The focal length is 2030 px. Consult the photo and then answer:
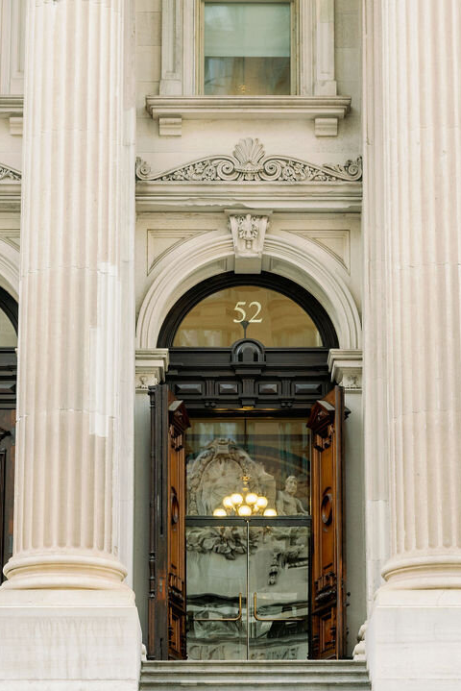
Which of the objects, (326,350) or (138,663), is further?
(326,350)

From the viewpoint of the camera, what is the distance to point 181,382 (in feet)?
76.9

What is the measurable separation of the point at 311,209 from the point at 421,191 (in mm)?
4512

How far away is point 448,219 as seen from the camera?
18.7 metres

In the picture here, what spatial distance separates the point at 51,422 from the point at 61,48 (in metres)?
3.57

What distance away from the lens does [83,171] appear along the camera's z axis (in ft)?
61.9

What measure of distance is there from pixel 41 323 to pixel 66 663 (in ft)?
10.3

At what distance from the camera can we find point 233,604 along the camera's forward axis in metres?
23.4

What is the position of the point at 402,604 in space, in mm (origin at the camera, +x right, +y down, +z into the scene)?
(1503, 2247, 17606)

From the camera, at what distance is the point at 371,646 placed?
1792cm

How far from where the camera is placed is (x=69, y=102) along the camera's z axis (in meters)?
19.0

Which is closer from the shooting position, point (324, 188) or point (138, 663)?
point (138, 663)

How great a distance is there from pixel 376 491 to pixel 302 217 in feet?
11.6

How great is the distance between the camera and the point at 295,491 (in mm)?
23482

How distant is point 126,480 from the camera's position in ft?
71.5

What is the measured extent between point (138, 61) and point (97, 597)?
8.20 meters

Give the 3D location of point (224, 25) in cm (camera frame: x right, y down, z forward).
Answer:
(-7, -375, 2427)

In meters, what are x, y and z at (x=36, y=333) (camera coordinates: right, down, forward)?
(-1.76, -0.10, 18.45)

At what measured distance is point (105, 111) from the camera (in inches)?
751

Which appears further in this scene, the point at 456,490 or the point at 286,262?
the point at 286,262

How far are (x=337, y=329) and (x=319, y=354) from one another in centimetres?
53
